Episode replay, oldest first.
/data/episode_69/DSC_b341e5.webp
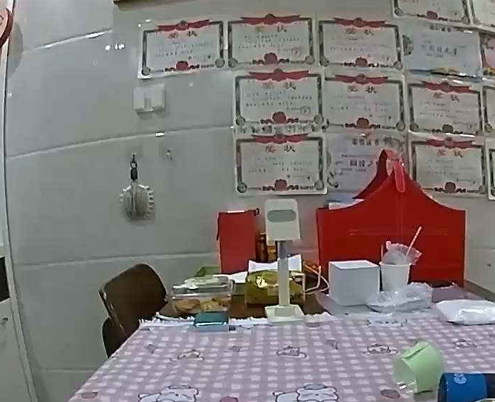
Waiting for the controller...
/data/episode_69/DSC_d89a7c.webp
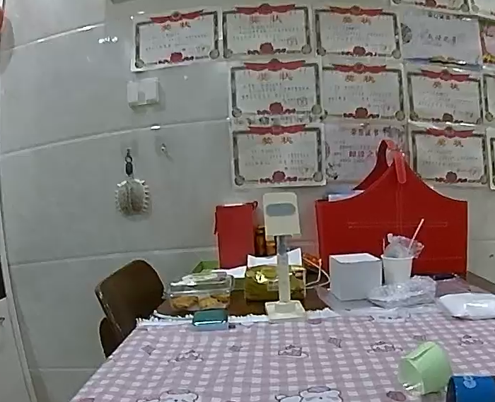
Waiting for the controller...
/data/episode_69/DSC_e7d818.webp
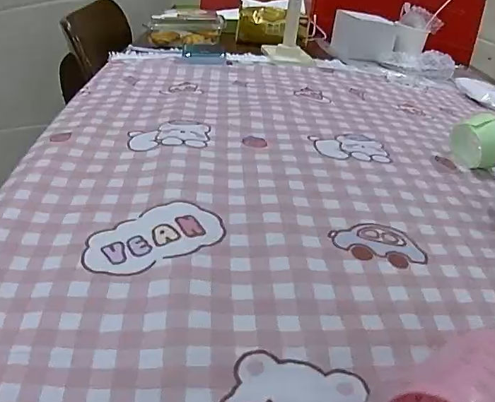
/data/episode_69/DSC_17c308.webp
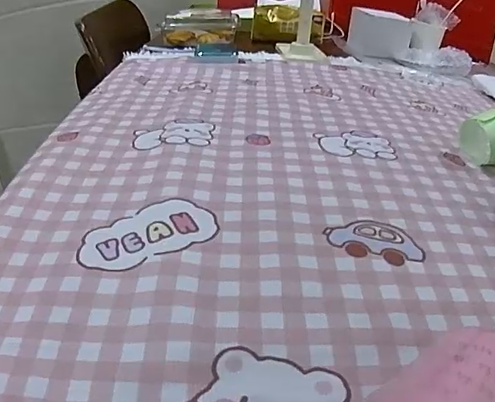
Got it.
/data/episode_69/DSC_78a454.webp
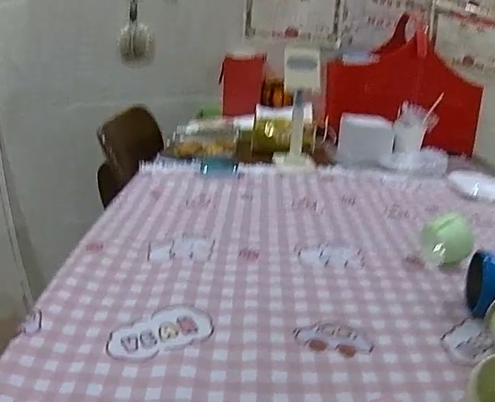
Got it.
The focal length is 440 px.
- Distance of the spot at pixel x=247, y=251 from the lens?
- The estimated depth of the spot at pixel x=247, y=251 from the camera is 0.51 m.
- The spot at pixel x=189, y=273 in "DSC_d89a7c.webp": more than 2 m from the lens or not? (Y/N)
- N.
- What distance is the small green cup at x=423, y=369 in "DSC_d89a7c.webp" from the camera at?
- Seen from the camera, the small green cup at x=423, y=369 in "DSC_d89a7c.webp" lies at a depth of 0.44 m.
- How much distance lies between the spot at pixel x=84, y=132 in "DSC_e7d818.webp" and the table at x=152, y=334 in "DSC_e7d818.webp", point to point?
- The direct distance between the spot at pixel x=84, y=132 in "DSC_e7d818.webp" and the table at x=152, y=334 in "DSC_e7d818.webp" works out to 0.27 m.
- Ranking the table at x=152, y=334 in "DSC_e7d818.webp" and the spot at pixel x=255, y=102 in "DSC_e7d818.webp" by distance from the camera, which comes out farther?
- When the table at x=152, y=334 in "DSC_e7d818.webp" and the spot at pixel x=255, y=102 in "DSC_e7d818.webp" are compared by camera distance, the farther is the spot at pixel x=255, y=102 in "DSC_e7d818.webp".
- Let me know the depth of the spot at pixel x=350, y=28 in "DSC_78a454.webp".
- The spot at pixel x=350, y=28 in "DSC_78a454.webp" sits 1.20 m from the camera.
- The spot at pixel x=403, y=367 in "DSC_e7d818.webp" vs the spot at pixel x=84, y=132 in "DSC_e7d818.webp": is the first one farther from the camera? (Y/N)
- N.
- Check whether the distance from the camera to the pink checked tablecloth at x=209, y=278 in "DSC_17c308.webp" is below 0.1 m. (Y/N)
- N.
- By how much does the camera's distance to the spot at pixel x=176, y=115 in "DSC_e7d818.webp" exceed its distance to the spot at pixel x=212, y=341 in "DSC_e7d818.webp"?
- Compared with the spot at pixel x=212, y=341 in "DSC_e7d818.webp", the spot at pixel x=176, y=115 in "DSC_e7d818.webp" is farther from the lens by 0.25 m.
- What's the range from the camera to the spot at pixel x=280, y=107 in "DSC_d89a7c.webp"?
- The image puts the spot at pixel x=280, y=107 in "DSC_d89a7c.webp" at a depth of 1.32 m.
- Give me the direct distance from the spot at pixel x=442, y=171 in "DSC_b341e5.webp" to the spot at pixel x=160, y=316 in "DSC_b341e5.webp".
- distance from the spot at pixel x=442, y=171 in "DSC_b341e5.webp" to the spot at pixel x=160, y=316 in "DSC_b341e5.webp" is roughly 0.98 m
